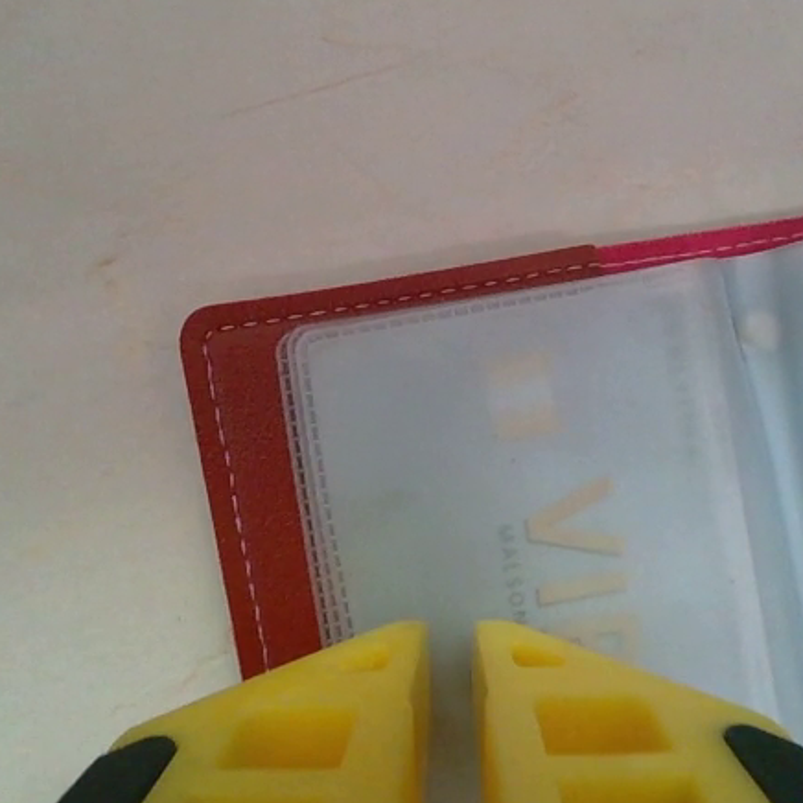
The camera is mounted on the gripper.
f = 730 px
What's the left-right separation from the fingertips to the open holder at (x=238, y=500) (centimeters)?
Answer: left 3.0 centimetres
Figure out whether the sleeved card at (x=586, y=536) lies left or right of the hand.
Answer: right
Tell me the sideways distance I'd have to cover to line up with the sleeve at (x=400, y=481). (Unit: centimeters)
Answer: left 0.7 centimetres
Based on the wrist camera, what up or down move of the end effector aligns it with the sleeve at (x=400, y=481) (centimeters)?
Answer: up 1.5 centimetres
